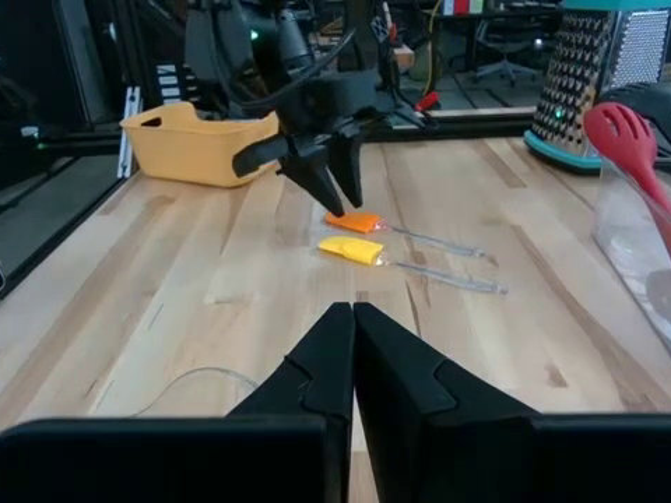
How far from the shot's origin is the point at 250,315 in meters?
0.366

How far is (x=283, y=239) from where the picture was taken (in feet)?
1.536

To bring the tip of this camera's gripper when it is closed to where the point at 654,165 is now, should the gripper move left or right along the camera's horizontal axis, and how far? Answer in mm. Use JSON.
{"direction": "right", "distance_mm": 204}

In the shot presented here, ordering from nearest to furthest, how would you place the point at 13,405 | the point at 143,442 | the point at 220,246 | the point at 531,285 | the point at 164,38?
the point at 143,442 → the point at 13,405 → the point at 531,285 → the point at 220,246 → the point at 164,38

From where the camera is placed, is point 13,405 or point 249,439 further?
point 13,405

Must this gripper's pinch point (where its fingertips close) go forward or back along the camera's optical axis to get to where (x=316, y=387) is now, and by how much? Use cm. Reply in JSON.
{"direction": "back", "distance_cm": 4.4}

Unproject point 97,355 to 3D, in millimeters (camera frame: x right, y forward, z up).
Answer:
(-177, 330, -77)

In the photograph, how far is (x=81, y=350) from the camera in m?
0.336

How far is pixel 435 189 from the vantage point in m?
0.560

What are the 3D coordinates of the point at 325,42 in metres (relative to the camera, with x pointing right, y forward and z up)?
(-0.010, 0.417, 0.192)

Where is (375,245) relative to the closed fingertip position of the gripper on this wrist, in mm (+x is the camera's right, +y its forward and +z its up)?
(31, 328, 25)

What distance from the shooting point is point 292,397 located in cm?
6.3

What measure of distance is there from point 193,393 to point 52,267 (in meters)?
0.247

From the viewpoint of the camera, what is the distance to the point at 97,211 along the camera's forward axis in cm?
54.6

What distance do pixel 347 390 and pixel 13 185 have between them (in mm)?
3328

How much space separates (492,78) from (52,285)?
3.701 meters

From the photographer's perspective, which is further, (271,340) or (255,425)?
(271,340)

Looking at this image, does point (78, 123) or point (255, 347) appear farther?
point (78, 123)

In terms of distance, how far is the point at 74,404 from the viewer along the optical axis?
0.292 meters

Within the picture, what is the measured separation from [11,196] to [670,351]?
3.109 m

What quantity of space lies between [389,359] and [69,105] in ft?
2.932

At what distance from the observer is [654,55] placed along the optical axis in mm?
509

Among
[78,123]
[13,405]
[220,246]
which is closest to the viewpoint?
[13,405]

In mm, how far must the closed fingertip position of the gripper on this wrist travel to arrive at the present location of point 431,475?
51

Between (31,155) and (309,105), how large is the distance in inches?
25.18

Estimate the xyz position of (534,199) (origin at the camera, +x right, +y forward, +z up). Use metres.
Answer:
(0.229, 0.530, 0.060)

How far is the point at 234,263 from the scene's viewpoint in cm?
43.4
